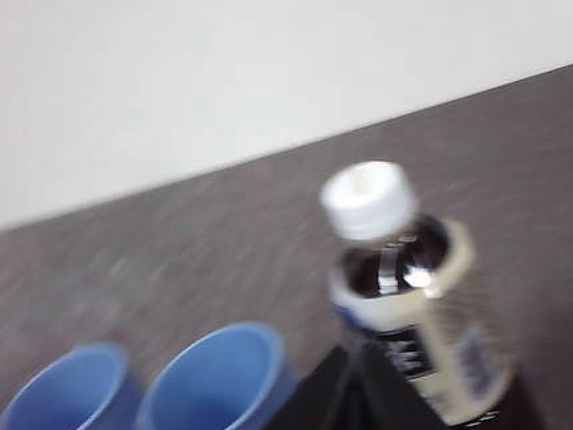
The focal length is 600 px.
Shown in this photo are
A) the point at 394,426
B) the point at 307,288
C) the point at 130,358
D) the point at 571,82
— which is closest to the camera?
the point at 394,426

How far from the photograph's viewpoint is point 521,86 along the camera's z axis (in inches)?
26.07

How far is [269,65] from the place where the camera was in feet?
2.457

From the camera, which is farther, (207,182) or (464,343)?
(207,182)

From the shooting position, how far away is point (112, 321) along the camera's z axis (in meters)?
0.644

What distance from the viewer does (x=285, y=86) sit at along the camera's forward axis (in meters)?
0.760

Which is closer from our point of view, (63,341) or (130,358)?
(130,358)

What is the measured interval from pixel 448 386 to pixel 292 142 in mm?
585

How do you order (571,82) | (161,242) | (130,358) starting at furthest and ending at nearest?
(161,242), (571,82), (130,358)

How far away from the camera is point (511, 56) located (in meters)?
0.668

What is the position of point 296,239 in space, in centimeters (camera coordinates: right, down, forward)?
(1.0, 2.5, 61.4)

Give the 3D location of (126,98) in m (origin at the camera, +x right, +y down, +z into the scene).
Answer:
(-0.210, -0.154, 0.825)

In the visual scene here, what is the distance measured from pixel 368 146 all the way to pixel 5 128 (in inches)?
20.71

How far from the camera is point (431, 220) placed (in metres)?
0.230

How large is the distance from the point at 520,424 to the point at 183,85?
0.634 meters

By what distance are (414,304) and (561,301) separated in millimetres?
221

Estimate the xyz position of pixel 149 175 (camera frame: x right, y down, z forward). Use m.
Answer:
(-0.196, -0.056, 0.890)

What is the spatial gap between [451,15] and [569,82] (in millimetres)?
150

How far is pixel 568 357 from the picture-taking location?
1.178 ft

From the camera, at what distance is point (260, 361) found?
1.165 ft

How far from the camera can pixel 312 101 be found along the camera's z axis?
0.763 m

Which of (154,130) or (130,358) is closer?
(130,358)

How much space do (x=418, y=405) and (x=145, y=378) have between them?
48.5cm
